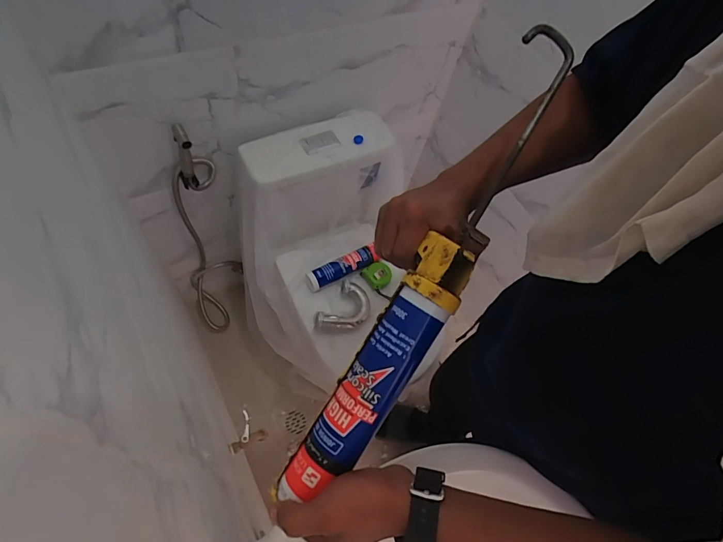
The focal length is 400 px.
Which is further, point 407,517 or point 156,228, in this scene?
point 156,228

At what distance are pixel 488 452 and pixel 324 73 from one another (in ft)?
2.424

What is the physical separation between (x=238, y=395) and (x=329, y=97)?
860 mm

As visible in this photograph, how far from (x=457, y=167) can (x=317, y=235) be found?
613 millimetres

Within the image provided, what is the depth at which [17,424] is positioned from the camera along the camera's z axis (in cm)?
15.3

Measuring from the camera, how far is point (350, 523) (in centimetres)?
30.0

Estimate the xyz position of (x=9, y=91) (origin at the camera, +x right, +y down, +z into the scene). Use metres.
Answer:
(-0.640, -0.327, 0.723)

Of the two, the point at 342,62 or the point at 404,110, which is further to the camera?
the point at 404,110

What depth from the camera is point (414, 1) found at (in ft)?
2.506

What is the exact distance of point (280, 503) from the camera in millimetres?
327

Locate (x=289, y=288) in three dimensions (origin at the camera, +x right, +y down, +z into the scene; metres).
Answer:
(-0.173, 0.043, 0.948)

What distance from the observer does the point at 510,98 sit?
3.048ft

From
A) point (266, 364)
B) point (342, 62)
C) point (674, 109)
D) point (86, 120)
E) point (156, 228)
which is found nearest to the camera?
point (674, 109)

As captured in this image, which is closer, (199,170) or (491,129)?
(199,170)

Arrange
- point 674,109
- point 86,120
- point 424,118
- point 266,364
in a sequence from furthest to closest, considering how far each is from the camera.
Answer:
point 266,364, point 424,118, point 86,120, point 674,109

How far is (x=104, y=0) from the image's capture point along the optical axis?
22.26 inches

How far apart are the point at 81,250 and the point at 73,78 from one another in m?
0.443

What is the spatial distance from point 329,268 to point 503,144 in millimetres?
573

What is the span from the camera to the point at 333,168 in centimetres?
85.5

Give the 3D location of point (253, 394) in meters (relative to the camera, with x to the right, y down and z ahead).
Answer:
(-0.321, 0.369, 1.184)

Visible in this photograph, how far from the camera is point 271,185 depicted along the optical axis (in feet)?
2.666

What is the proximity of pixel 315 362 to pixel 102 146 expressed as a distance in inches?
23.54

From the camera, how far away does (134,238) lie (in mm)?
945
